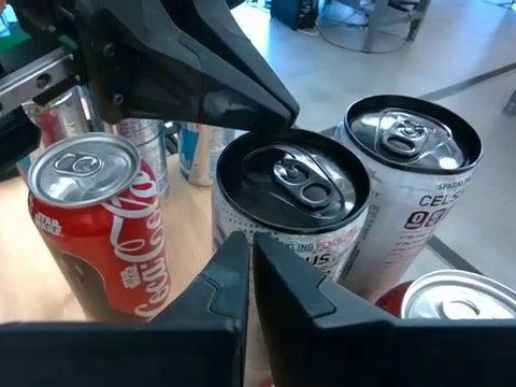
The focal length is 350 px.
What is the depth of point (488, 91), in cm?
254.3
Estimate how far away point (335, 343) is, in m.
0.05
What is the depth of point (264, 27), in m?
3.40
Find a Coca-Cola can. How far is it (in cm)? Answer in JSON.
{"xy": [92, 200], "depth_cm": 15.8}
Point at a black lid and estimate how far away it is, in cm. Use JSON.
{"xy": [291, 176], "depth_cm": 12.4}
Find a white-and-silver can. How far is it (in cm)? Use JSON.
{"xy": [415, 144], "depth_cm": 13.9}
